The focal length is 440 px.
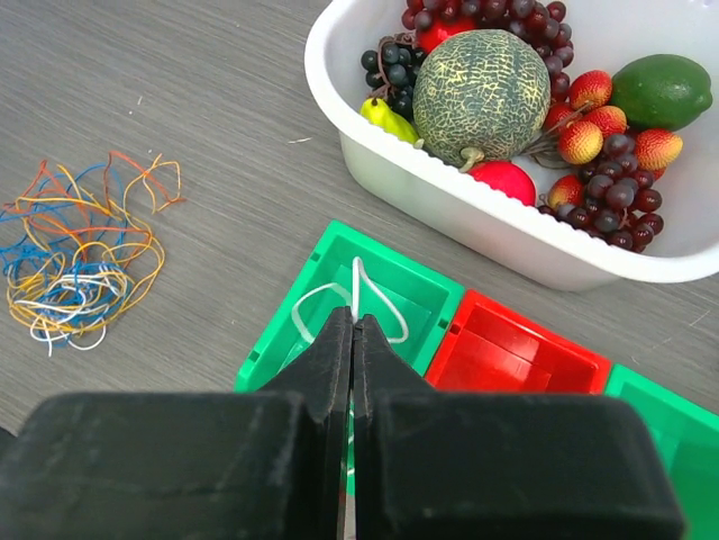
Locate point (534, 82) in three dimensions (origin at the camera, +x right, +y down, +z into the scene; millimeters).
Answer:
(141, -152, 355)

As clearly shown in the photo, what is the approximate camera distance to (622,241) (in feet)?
1.184

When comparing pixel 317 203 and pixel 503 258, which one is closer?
pixel 503 258

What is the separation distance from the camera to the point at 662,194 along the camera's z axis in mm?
397

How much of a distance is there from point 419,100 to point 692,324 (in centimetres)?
33.3

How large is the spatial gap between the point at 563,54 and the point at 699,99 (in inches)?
4.86

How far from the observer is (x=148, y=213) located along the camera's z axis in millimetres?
442

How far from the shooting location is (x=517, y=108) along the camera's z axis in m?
0.354

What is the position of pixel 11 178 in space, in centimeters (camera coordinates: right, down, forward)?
(-36.2, -9.4, 45.1)

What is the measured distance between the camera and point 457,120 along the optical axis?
1.194ft

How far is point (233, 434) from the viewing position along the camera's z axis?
33 millimetres

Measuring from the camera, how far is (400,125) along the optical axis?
1.284 ft

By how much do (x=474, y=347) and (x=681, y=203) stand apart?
0.212 metres

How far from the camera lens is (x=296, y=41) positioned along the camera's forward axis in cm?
50.8

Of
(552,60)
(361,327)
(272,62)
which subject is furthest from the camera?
(272,62)

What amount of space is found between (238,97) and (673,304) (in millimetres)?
495

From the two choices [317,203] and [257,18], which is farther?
[257,18]

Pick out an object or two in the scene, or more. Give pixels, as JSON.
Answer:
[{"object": "separate white cable", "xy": [357, 282]}]
